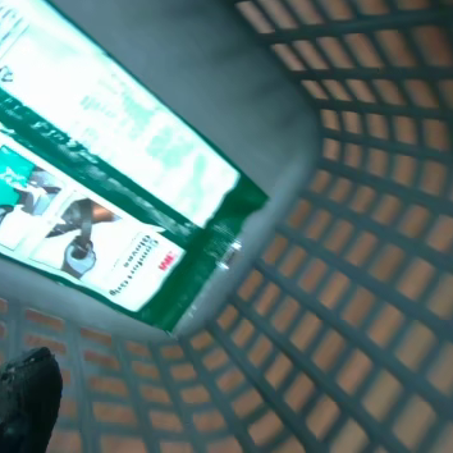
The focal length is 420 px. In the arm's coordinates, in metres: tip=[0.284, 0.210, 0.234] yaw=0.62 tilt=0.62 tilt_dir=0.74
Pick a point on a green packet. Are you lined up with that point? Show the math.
Green packet: pixel (32, 152)
Spot straight below the gripper: (80, 173)
Error right in the image ≈ -0.023 m
Error up in the image ≈ 0.015 m
Image right, in the arm's axes = (cos(yaw), sin(yaw)) = (cos(0.62), sin(0.62)) = (0.814, 0.581)
Image up, in the arm's axes = (-sin(yaw), cos(yaw)) = (-0.581, 0.814)
Move = error right × image right + error up × image up = -0.023 × (0.814, 0.581) + 0.015 × (-0.581, 0.814) = (-0.027, -0.001) m
Goal = tip + move = (0.284, 0.210) + (-0.027, -0.001) = (0.257, 0.209) m
Length of the move = √((-0.027)² + (-0.001)²) = 0.027 m
Lined up (within 0.02 m)? 0.027 ≥ 0.02, so no
